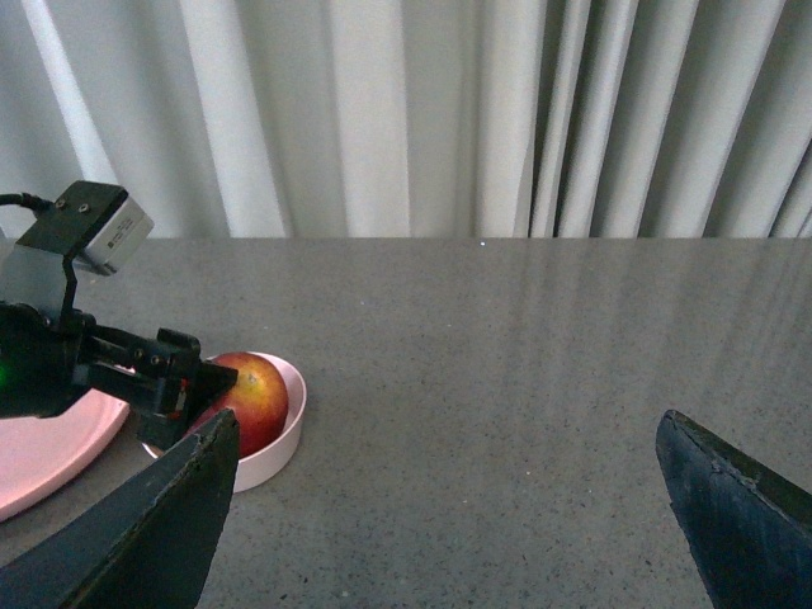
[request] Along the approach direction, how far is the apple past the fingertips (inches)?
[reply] 8.2
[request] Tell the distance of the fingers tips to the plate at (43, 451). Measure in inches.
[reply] 16.6
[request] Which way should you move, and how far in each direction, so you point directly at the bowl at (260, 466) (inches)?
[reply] left: 4.4, down: 8.0
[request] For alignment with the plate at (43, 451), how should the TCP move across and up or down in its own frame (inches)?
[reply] left: 11.5, down: 8.7
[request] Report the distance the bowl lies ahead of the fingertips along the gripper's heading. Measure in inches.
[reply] 6.9
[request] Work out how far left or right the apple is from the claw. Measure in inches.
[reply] left: 4.6
